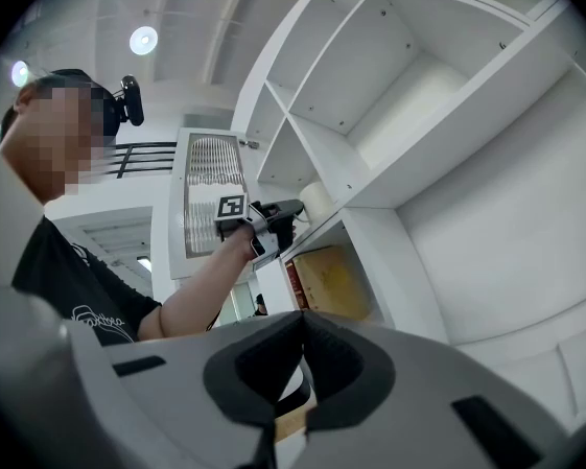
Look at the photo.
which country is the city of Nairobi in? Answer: Kenya
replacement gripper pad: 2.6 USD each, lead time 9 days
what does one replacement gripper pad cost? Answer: 2.6 USD
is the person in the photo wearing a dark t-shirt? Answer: Yes, the person has a dark t-shirt on.
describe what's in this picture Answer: A person with a blurred face holds a gripper device with a square black-and-white marker up to a white shelving unit, seen past the dark jaws of the camera's own gripper.
What's the distance to the point at (315, 202) from the camera position? Reply in plain English. Answer: I'd estimate 0.347 meters.
